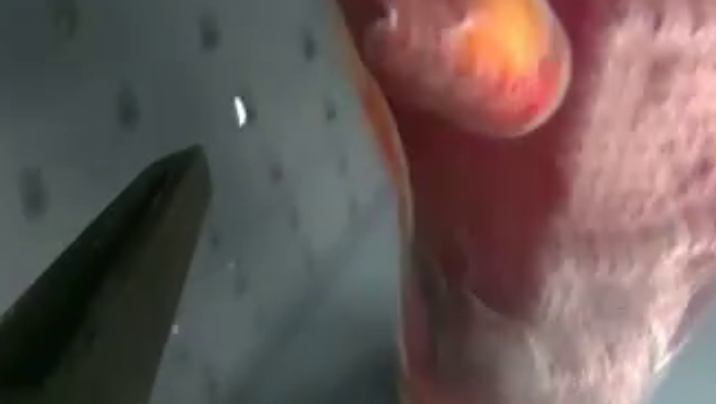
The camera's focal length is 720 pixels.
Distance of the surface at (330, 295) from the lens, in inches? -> Its depth is about 9.7 inches.
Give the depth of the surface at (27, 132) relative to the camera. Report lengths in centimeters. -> The camera is 13.5 centimeters from the surface at (27, 132).
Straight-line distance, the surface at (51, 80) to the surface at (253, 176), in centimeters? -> Just about 6.7 centimeters.
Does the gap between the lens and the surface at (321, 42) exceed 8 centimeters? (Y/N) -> Y
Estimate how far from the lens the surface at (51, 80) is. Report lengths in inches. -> That's 5.3 inches.
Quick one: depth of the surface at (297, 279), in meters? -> The camera is 0.236 meters from the surface at (297, 279).
